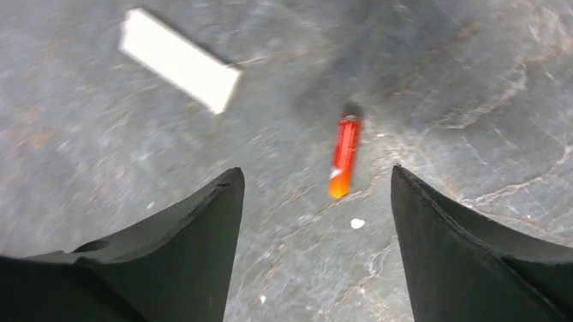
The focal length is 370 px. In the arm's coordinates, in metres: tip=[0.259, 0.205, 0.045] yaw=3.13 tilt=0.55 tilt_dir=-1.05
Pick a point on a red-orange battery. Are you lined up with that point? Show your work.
Red-orange battery: at (344, 157)
Where the gripper would land: (337, 143)
Error right in the image ≈ 0.004 m
Error up in the image ≈ -0.007 m
Image right, in the arm's axes = (cos(yaw), sin(yaw)) = (cos(3.13), sin(3.13)) = (-1.000, 0.012)
Image up, in the arm's axes = (-sin(yaw), cos(yaw)) = (-0.012, -1.000)
Move = error right * image right + error up * image up = 0.004 * (-1.000, 0.012) + (-0.007) * (-0.012, -1.000) = (-0.004, 0.007) m
Goal = tip + move = (0.259, 0.205) + (-0.004, 0.007) = (0.255, 0.212) m
Distance to move = sqrt((-0.004)^2 + 0.007^2) = 0.008 m
Lined up (within 0.02 m)? 0.008 < 0.02, so yes
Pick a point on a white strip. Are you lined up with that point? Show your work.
White strip: at (180, 60)
Where the gripper would land: (337, 143)
Error right in the image ≈ -0.082 m
Error up in the image ≈ 0.035 m
Image right, in the arm's axes = (cos(yaw), sin(yaw)) = (cos(3.13), sin(3.13)) = (-1.000, 0.012)
Image up, in the arm's axes = (-sin(yaw), cos(yaw)) = (-0.012, -1.000)
Move = error right * image right + error up * image up = -0.082 * (-1.000, 0.012) + 0.035 * (-0.012, -1.000) = (0.082, -0.036) m
Goal = tip + move = (0.259, 0.205) + (0.082, -0.036) = (0.341, 0.169) m
Distance to move = sqrt(0.082^2 + (-0.036)^2) = 0.090 m
Lined up (within 0.02 m)? 0.090 >= 0.02, so no
